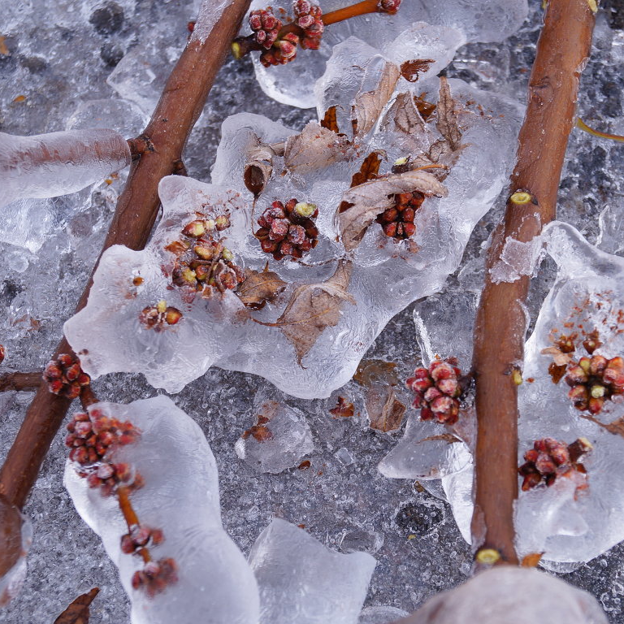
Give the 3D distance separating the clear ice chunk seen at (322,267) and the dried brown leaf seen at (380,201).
0.7 inches
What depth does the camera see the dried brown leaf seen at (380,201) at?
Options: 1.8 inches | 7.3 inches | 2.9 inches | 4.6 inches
7.3 inches
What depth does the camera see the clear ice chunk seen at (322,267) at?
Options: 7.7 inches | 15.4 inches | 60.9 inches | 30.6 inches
7.7 inches
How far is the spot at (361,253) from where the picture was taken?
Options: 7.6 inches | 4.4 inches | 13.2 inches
7.6 inches
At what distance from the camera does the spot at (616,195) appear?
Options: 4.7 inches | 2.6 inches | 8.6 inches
8.6 inches
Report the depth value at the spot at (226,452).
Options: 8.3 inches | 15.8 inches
8.3 inches
